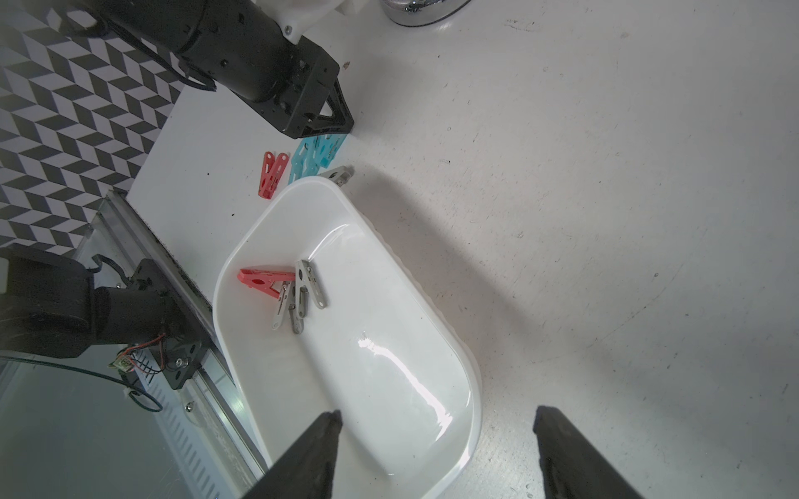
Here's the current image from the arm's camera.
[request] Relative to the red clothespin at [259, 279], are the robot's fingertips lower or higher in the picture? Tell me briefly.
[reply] In the picture, the robot's fingertips appear lower than the red clothespin at [259, 279].
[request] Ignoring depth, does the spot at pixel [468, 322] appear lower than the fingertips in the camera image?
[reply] No.
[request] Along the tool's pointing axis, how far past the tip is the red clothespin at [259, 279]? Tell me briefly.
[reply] 17.6 centimeters more.
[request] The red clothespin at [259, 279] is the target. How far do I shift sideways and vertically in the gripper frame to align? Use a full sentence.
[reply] Move the gripper 15.8 centimeters to the left and 5.5 centimeters down.
